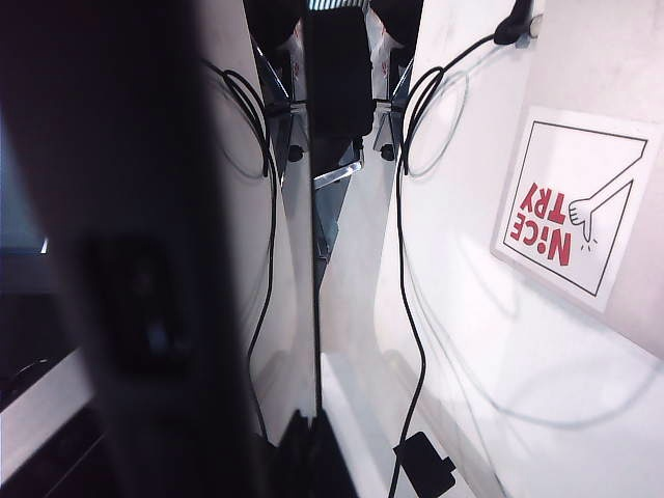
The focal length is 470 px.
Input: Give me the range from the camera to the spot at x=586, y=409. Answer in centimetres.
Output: about 26 centimetres
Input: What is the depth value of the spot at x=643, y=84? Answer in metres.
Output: about 0.21 metres
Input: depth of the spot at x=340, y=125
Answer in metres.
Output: about 1.50 metres
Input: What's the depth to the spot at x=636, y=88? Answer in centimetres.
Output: about 21 centimetres
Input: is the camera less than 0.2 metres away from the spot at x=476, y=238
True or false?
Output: false
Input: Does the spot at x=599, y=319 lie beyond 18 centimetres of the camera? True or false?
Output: true
